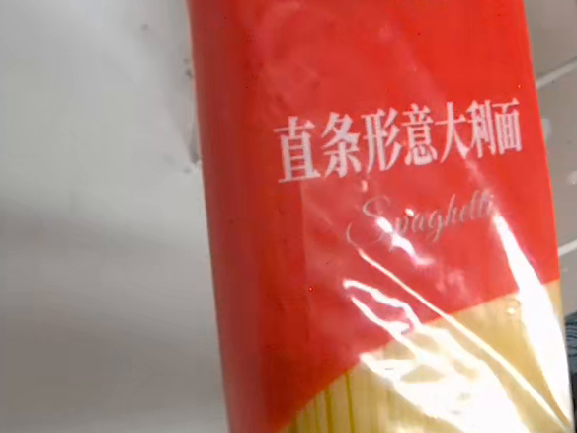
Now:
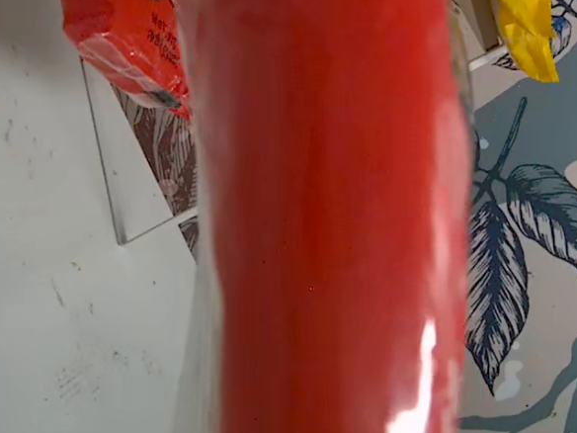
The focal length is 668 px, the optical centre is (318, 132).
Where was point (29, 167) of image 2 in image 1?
hidden
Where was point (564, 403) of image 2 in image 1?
out of view
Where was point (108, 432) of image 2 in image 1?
out of view
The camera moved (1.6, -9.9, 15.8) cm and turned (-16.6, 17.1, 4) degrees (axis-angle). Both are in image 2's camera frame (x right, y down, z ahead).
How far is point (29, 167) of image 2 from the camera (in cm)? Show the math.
Match in image 1: hidden, so can't triangulate
Depth ~ 48.2 cm
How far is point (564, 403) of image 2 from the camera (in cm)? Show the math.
Match in image 1: out of view, so can't triangulate
Depth ~ 67.8 cm
